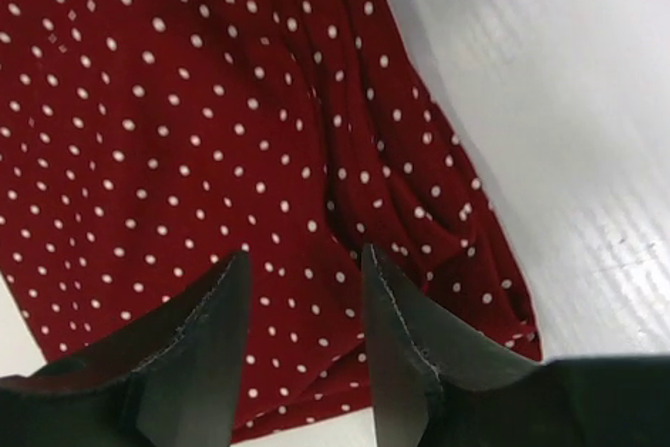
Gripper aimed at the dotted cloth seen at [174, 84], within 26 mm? No.
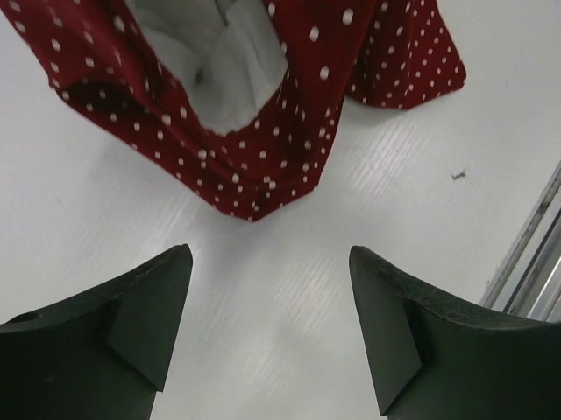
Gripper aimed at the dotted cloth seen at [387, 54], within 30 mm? No.
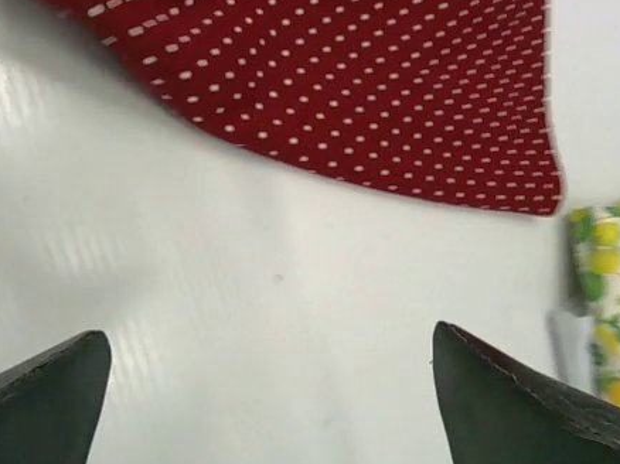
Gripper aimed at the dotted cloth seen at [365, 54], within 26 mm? No.
